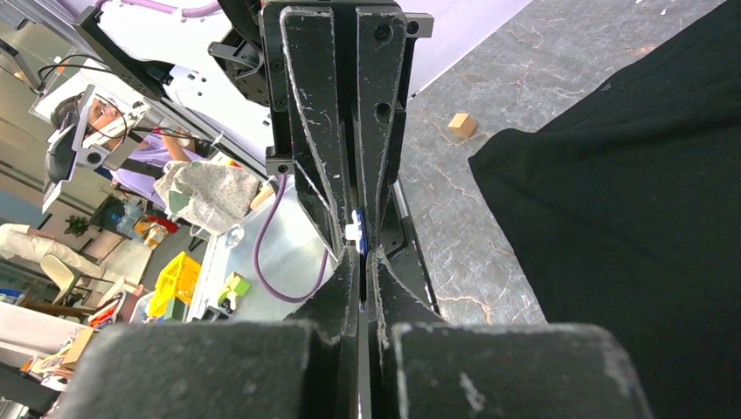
To be in line with the clothing at (611,188), the fingertips should slide 9.0 in right.
The gripper's remaining advance to be level with the clothing at (611,188) is 6.2 in.
